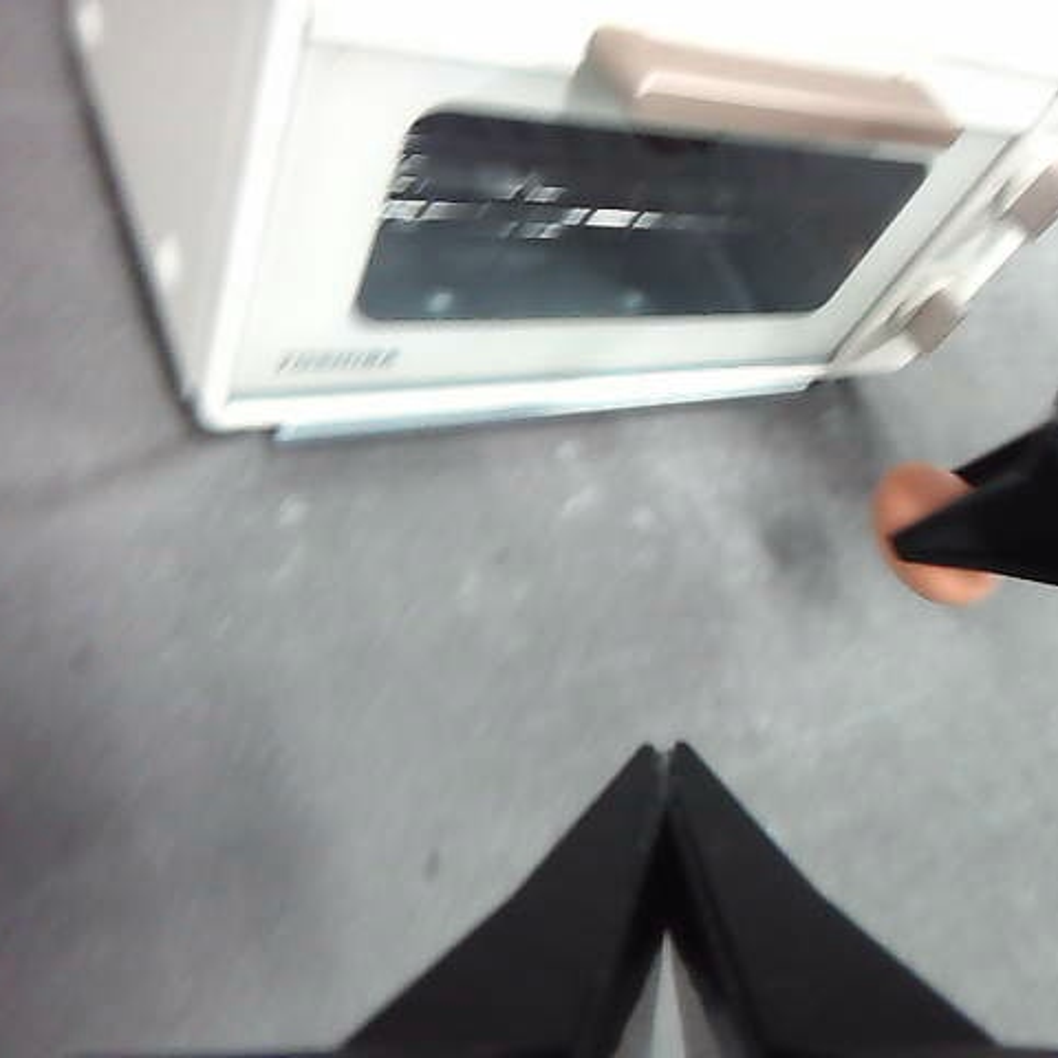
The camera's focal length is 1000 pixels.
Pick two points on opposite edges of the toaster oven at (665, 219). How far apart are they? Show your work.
True size ≈ 37.1 cm
Edge pixels: (128, 219), (1050, 219)
Apparent size = 1050 - 128 = 922 px
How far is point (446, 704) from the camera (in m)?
0.35
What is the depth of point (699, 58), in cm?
27.8
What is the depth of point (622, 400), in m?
0.45
